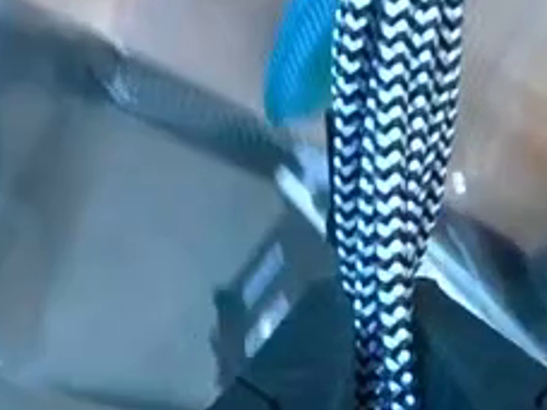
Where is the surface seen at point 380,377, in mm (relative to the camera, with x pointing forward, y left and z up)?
(92, -13, -20)

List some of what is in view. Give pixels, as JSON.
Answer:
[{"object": "clear container", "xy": [80, 226]}]

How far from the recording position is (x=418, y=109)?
0.09 m

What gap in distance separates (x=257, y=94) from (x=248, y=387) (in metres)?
0.19

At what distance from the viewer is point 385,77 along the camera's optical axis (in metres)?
0.09

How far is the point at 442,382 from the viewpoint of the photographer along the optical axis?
0.251 feet

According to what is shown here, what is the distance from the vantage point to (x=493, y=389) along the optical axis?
0.234ft

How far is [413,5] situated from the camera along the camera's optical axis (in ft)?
0.28

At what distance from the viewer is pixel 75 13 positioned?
0.759 ft

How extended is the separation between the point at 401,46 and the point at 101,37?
6.60 inches

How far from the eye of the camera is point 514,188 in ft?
0.93

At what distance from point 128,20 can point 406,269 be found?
0.17 metres

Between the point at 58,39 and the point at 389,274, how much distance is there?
6.90 inches

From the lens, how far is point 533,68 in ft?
0.82

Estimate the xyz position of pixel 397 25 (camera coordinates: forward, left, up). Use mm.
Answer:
(86, -14, 20)
